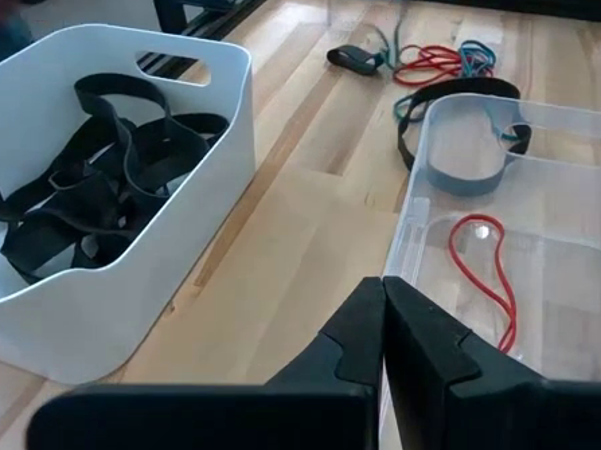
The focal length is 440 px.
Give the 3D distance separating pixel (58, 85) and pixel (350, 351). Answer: 30.4 cm
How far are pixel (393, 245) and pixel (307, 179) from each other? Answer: 8.2 cm
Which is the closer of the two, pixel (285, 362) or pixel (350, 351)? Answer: pixel (350, 351)
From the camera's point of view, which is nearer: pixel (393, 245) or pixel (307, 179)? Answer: pixel (393, 245)
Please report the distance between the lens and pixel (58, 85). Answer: 29.8 cm
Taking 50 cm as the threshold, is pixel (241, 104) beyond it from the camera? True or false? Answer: false
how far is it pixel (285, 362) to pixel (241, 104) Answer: 14.4 cm
